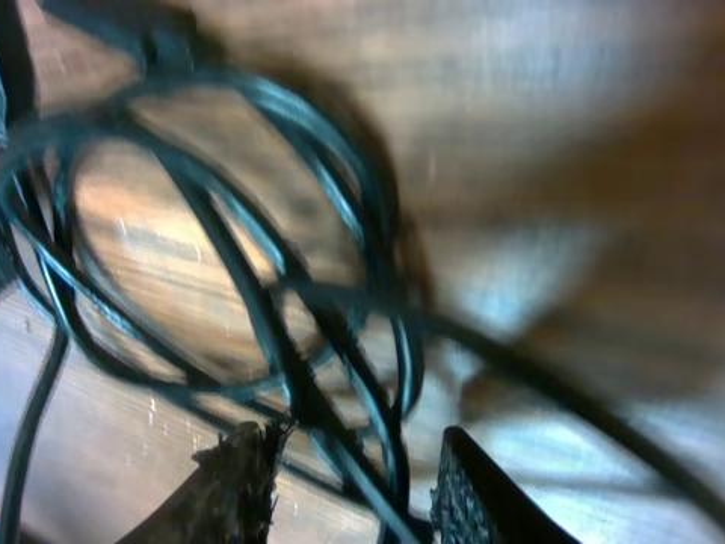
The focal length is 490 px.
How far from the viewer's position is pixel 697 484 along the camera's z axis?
0.278ft

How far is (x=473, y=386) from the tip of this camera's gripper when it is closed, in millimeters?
25

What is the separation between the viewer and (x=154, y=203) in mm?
112

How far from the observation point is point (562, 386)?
0.09 m

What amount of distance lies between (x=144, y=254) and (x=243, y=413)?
0.05 metres

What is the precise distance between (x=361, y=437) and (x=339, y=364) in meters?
0.02

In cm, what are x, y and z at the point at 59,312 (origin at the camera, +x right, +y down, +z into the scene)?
(-9.5, 1.3, 15.3)

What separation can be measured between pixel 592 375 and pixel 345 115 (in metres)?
0.06

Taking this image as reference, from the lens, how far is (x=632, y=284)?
0.07 meters

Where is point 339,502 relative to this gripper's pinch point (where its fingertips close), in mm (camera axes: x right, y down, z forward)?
(-7, 34, 51)

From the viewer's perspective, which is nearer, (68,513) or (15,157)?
(15,157)

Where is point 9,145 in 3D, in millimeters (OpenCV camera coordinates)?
(-86, -31, 119)

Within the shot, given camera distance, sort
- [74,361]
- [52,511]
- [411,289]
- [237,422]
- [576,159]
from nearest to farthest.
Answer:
[576,159]
[411,289]
[237,422]
[74,361]
[52,511]

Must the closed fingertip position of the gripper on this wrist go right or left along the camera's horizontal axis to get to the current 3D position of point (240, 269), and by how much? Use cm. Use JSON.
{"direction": "left", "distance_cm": 2.5}

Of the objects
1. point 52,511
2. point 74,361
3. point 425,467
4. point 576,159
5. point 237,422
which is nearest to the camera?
point 576,159

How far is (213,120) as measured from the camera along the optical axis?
91mm

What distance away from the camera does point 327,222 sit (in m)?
0.09

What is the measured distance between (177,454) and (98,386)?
39mm

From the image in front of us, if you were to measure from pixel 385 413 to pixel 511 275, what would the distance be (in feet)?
0.15

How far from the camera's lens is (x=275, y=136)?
0.284 feet

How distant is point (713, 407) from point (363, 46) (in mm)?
77

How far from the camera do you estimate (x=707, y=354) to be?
7.2 cm

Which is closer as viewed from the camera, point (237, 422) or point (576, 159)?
point (576, 159)

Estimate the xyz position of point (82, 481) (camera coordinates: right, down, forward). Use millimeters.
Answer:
(-152, 114, 264)

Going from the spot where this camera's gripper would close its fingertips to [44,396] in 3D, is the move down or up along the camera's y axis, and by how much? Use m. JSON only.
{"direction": "down", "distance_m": 0.022}

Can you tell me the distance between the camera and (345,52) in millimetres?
73
